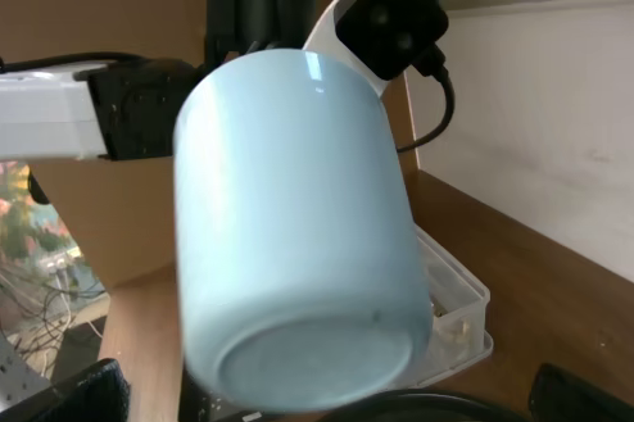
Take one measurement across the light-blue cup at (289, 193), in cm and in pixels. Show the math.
Physical size ≈ 10.0 cm
Opposite edges: (272, 50), (317, 409)
Size in the image = sqrt((317 - 272)^2 + (409 - 50)^2) = 362 px
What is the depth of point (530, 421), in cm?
43.6
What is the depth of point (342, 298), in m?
0.082
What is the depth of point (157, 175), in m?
0.889
